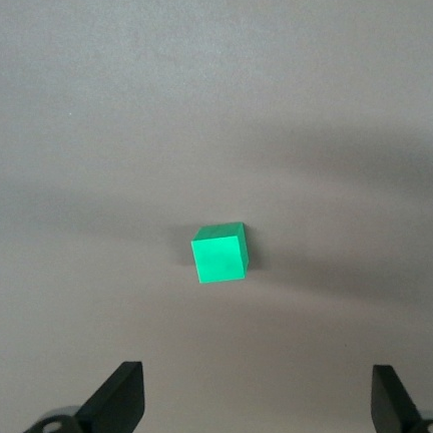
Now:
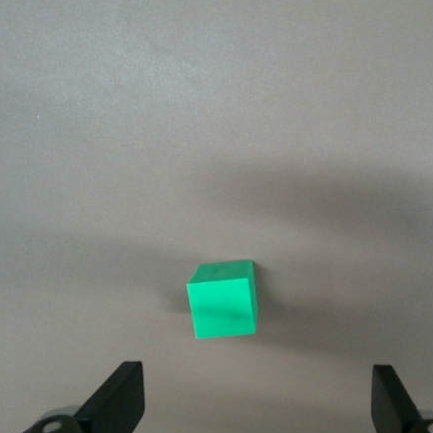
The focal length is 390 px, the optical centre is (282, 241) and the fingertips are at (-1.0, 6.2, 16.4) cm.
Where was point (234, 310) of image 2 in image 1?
[228, 261]
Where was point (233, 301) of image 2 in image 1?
[227, 254]
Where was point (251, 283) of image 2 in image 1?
[240, 240]
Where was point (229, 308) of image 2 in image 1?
[224, 259]
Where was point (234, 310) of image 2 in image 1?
[228, 261]
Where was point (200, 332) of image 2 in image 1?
[202, 277]
